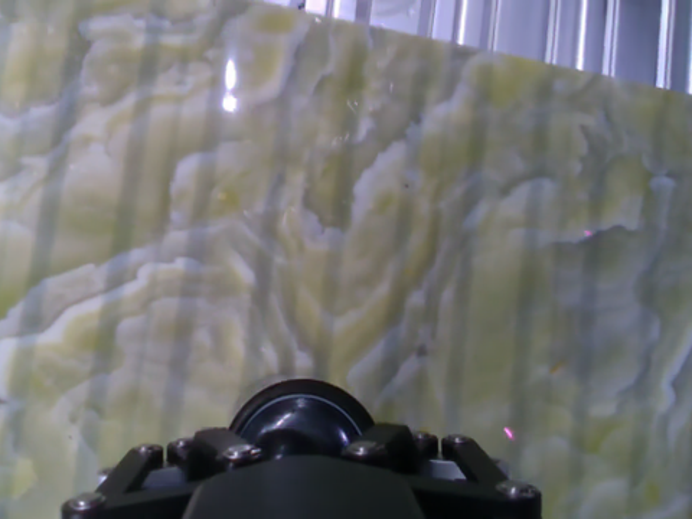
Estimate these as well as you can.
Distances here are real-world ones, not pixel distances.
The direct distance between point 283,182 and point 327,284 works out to 6.5 centimetres.
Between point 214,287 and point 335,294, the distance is 7.0 centimetres.
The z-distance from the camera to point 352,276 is 38.3 centimetres.
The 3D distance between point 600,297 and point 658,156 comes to 10.1 centimetres.
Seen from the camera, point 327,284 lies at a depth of 37.9 centimetres.
